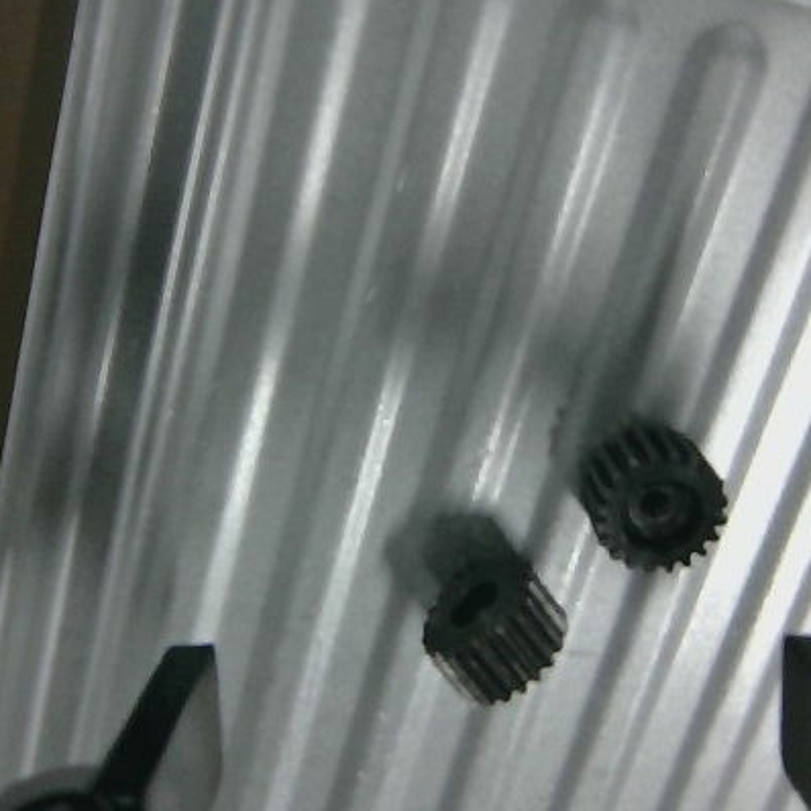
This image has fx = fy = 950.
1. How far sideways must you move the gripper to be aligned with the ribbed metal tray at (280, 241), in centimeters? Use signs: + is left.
+3.4
